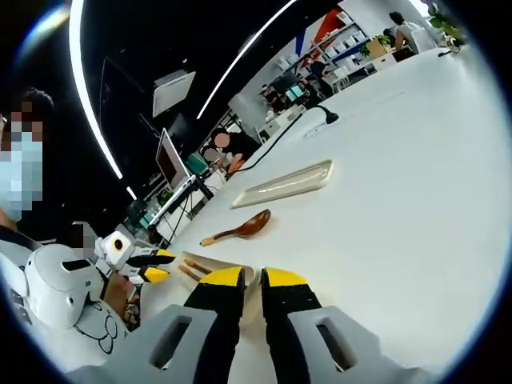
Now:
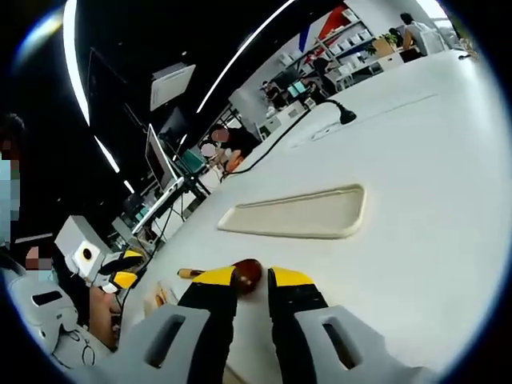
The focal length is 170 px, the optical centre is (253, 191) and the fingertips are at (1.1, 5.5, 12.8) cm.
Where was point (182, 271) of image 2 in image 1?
[204, 241]
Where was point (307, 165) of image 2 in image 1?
[299, 156]
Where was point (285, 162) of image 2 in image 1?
[283, 157]
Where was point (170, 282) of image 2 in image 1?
[193, 252]
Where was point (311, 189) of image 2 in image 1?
[300, 168]
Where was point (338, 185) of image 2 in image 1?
[318, 162]
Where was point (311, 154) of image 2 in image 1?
[304, 150]
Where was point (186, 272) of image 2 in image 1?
[209, 240]
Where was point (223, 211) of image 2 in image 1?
[235, 196]
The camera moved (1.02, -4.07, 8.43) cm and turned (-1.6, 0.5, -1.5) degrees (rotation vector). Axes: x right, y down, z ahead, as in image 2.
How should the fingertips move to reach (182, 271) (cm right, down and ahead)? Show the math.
Same point in image 1: (204, 241)
Lens distortion: too large to triangulate
Estimated depth ≈ 22.1 cm
Right of the camera ≈ -10.9 cm
Down from the camera ≈ 12.2 cm
From the fingertips = (right, down, depth) − fingertips = (-10.9, 12.2, 22.1) − (1.1, 5.5, 12.8) = (-12.0, 6.7, 9.3) cm
Would closing now pinch that exact spot? no
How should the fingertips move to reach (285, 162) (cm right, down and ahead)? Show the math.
Same point in image 1: (283, 157)
Lens distortion: small
Corrected for the turn = (283, 157) rotated by (1.6, -0.5, 1.5) degrees = (283, 153)
Disparity in y = 153 − 162 = -9 px, too small to triangulate
Estimated depth ≈ 34.8 cm
Right of the camera ≈ 6.6 cm
Down from the camera ≈ -6.3 cm
From the fingertips = (right, down, depth) − fingertips = (6.6, -6.3, 34.8) − (1.1, 5.5, 12.8) = (5.5, -11.8, 22.0) cm
Would closing now pinch that exact spot? no
